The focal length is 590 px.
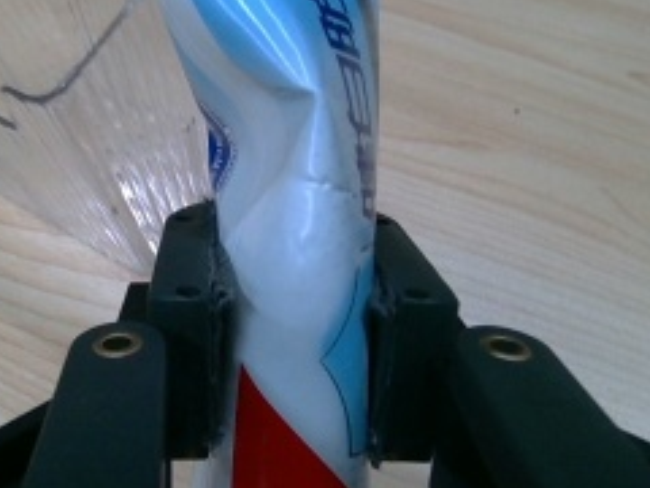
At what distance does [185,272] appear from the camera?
80mm

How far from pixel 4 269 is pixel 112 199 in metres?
0.08

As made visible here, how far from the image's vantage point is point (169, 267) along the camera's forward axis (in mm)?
81

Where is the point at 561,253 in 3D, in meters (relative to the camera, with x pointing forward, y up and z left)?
(0.227, -0.003, -0.083)

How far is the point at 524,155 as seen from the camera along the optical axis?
0.810 feet

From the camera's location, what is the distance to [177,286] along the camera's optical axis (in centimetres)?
7.7

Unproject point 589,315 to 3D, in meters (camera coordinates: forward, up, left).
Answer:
(0.217, -0.024, -0.088)

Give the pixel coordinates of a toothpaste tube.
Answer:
(293,82)

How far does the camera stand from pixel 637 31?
27.9 cm

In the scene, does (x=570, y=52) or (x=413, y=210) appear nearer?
(x=413, y=210)

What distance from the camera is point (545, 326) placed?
8.44 inches

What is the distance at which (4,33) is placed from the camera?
0.22 meters

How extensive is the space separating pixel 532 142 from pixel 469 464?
7.92 inches

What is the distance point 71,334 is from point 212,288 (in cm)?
15.3

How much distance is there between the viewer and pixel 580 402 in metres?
0.07

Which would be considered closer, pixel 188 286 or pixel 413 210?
pixel 188 286

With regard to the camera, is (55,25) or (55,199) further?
(55,25)

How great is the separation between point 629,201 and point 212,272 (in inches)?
8.02
